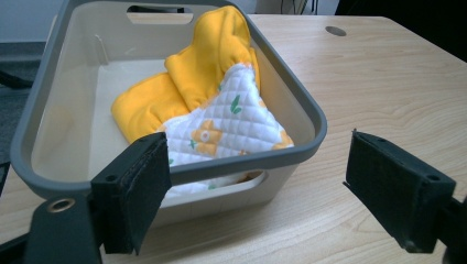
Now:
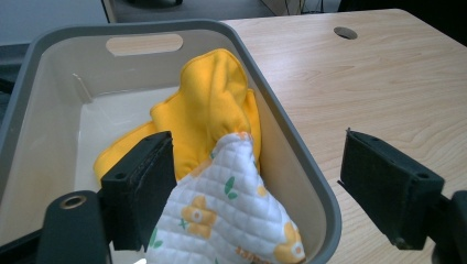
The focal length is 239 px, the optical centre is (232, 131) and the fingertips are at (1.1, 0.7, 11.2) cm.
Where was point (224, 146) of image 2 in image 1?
[231, 75]
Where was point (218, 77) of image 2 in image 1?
[228, 23]
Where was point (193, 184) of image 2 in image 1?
[202, 113]
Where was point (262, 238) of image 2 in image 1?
[262, 139]
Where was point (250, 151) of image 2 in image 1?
[253, 77]
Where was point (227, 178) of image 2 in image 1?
[233, 98]
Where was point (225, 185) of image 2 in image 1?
[231, 104]
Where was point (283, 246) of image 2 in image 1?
[279, 145]
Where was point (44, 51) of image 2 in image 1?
[75, 8]
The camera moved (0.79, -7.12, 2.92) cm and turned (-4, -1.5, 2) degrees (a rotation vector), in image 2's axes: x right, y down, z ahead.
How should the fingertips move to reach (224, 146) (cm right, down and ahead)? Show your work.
Match in image 1: (231, 75)
Lens distortion: small
Corrected for the turn = (231, 75) rotated by (4, 1.5, -2) degrees = (235, 57)
Shift in y = 57 − 146 = -89 px
Pixels from centre = 57 − 131 = -74 px
Depth = (focal length × move down − pixels from centre × move ahead) / shift = (239 × (-7.12) − (-74) × 2.92) / (-89) = (-1701.68 − (-216.08)) / (-89) = -1485.6 / (-89) = 16.7 cm
Right of the camera = (x − centre x) × depth / focal length = (224 − 232) × 16.7 / 239 = -0.6 cm
Down from the camera = (y − centre y) × depth / focal length = (146 − 131) × 16.7 / 239 = 1.0 cm
From the fingertips = (right, down, depth) − fingertips = (-0.6, 1.0, 16.7) − (1.1, 0.7, 11.2) = (-1.7, 0.3, 5.5) cm
Is that point where the fingertips would close? no
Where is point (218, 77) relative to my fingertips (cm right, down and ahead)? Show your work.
Match in image 1: (228, 23)
Lens distortion: small
Corrected for the turn = (228, 23) rotated by (4, 1.5, -2) degrees = (230, 2)
Shift in y = 2 − 77 = -75 px
Pixels from centre = 2 − 131 = -129 px
Depth = (focal length × move down − pixels from centre × move ahead) / shift = (239 × (-7.12) − (-129) × 2.92) / (-75) = (-1701.68 − (-376.68)) / (-75) = -1325 / (-75) = 17.7 cm
Right of the camera = (x − centre x) × depth / focal length = (218 − 232) × 17.7 / 239 = -1.0 cm
Down from the camera = (y − centre y) × depth / focal length = (77 − 131) × 17.7 / 239 = -4.0 cm
From the fingertips = (right, down, depth) − fingertips = (-1.0, -4.0, 17.7) − (1.1, 0.7, 11.2) = (-2.1, -4.7, 6.5) cm
Is that point where the fingertips would close? no
